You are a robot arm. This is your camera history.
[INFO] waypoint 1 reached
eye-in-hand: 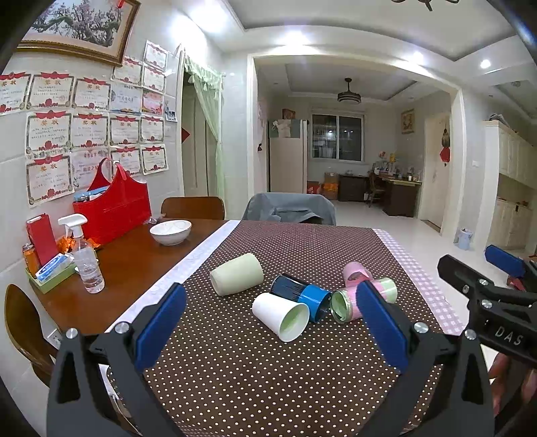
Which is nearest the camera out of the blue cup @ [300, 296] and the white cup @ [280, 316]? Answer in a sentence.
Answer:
Between the blue cup @ [300, 296] and the white cup @ [280, 316], the lens is nearest to the white cup.
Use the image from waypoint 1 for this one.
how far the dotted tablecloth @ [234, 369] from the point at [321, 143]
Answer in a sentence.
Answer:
The distance separating the dotted tablecloth @ [234, 369] and the point at [321, 143] is roughly 515.0 cm.
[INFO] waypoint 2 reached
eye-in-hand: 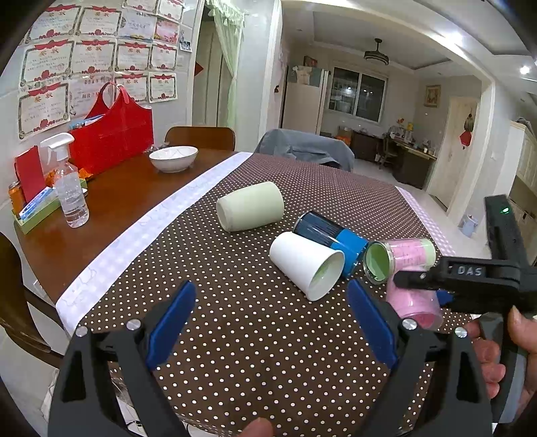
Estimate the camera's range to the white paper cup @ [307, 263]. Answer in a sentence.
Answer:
From the lens, the white paper cup @ [307, 263] is about 23.5 cm away.
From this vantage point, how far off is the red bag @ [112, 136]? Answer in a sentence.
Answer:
The red bag @ [112, 136] appears at a camera distance of 57.9 cm.
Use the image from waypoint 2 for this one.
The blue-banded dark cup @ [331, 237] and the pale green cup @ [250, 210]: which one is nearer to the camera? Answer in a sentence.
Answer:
Depth-wise, of the blue-banded dark cup @ [331, 237] and the pale green cup @ [250, 210], the nearer is the blue-banded dark cup.
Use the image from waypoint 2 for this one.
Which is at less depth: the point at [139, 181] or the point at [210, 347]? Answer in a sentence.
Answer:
Out of the point at [139, 181] and the point at [210, 347], closest to the camera is the point at [210, 347].
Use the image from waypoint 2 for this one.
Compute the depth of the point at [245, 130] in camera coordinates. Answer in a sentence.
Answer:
The point at [245, 130] lies at roughly 224.2 cm from the camera.
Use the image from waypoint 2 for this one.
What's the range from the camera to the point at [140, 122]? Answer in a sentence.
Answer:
The camera is separated from the point at [140, 122] by 70.3 cm.
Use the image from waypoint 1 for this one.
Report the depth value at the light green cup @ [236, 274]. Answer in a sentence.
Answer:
The estimated depth of the light green cup @ [236, 274] from the camera is 42.5 cm.
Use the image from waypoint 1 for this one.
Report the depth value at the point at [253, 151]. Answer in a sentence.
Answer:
The range from the camera to the point at [253, 151] is 239.8 cm.
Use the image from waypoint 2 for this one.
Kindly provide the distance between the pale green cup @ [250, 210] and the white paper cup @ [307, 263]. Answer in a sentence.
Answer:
The segment joining the pale green cup @ [250, 210] and the white paper cup @ [307, 263] has a length of 14.5 cm.
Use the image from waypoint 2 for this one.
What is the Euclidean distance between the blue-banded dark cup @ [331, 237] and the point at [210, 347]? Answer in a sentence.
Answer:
Measured in 3D, the distance from the blue-banded dark cup @ [331, 237] to the point at [210, 347] is 21.1 cm.
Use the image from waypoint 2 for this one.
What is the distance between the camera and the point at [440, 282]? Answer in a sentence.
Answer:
The point at [440, 282] lies at roughly 13.0 cm from the camera.
